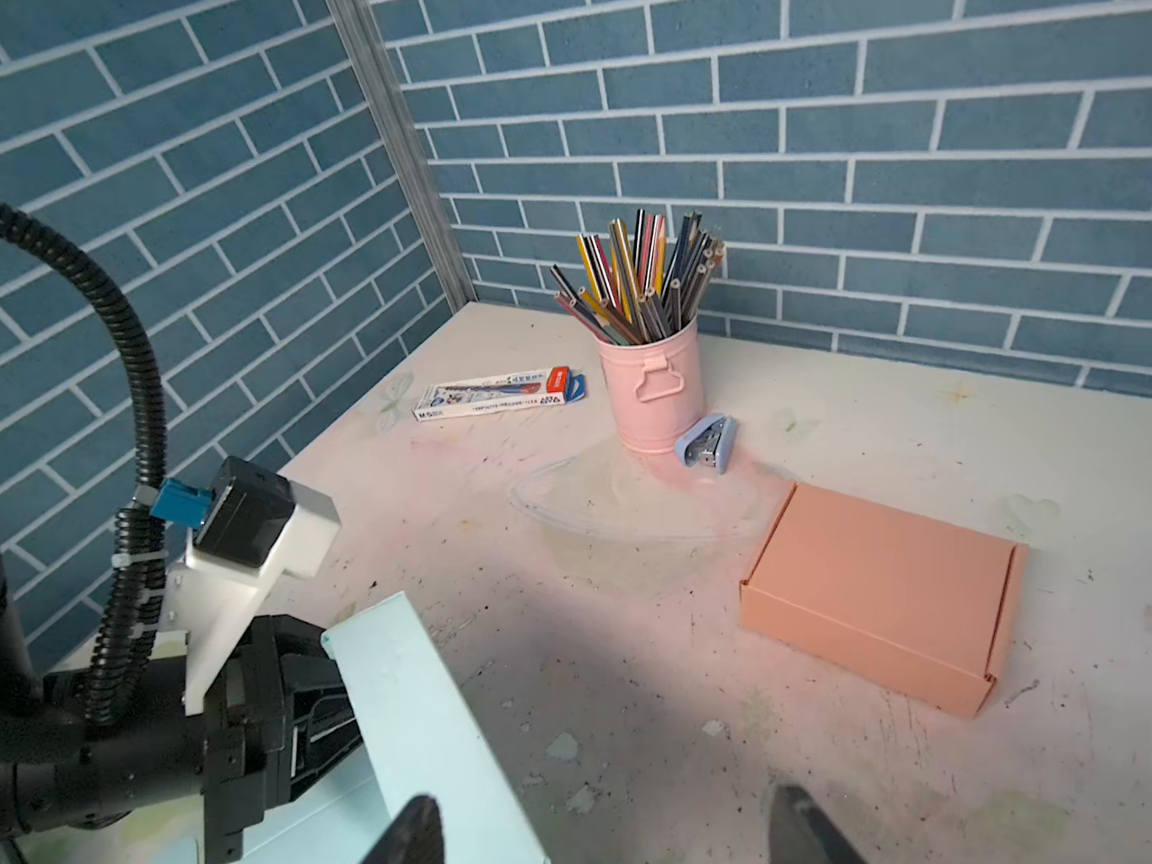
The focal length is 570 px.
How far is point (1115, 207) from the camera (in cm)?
43.4
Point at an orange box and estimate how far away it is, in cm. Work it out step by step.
Pixel: (879, 587)
Opposite edges: (856, 672), (909, 513)
Size in the image = sqrt((909 - 856)^2 + (672 - 513)^2) = 168 px
Physical size: about 11.1 cm
Depth = focal length * physical size / size in the image = 570 * 11.1 / 168 = 37.7 cm
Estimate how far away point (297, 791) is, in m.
0.27
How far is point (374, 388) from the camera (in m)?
0.83
